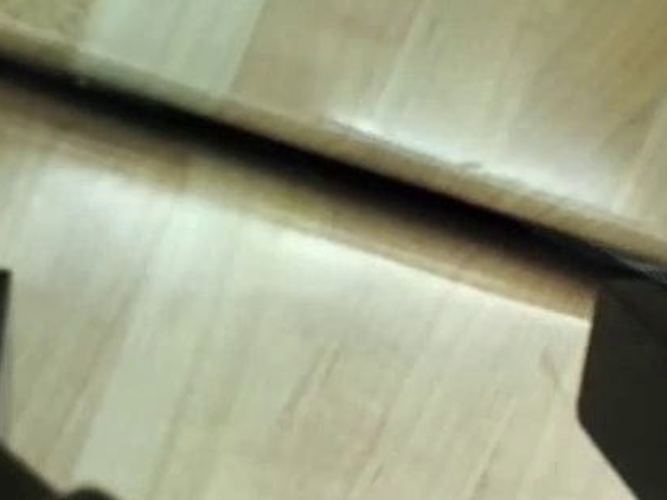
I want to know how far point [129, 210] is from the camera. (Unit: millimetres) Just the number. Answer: 197
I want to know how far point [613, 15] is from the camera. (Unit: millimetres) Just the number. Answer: 219
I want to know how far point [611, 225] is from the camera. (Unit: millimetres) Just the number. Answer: 236
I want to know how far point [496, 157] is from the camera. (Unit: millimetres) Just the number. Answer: 220
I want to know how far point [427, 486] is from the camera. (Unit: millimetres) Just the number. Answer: 239
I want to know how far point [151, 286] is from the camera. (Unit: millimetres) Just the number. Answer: 203
